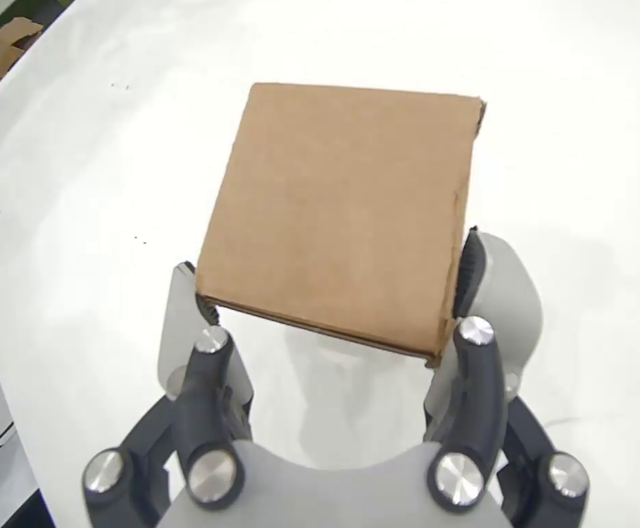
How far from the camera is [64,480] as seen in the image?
0.242 metres

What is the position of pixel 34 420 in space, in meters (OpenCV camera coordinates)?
(-0.224, 0.122, 0.263)

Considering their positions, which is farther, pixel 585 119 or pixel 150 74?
pixel 150 74

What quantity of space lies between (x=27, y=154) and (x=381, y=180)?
16.26 inches

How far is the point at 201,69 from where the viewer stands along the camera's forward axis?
0.947 feet

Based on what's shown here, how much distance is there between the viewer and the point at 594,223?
164 millimetres

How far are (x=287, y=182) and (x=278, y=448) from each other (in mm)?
162

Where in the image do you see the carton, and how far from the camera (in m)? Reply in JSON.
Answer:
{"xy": [341, 210], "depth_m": 0.098}

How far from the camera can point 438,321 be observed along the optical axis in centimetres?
8.6

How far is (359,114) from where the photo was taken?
0.335ft

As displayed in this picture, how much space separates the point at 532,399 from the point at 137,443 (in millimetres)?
172

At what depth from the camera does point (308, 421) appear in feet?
0.635

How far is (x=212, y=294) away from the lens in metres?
0.106

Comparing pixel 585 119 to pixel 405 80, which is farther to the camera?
pixel 405 80

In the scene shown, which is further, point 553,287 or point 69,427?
point 69,427

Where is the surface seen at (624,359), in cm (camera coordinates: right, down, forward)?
(15.3, 4.9, 14.7)

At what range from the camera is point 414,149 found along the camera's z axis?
0.311 ft

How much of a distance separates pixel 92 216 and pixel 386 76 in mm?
268
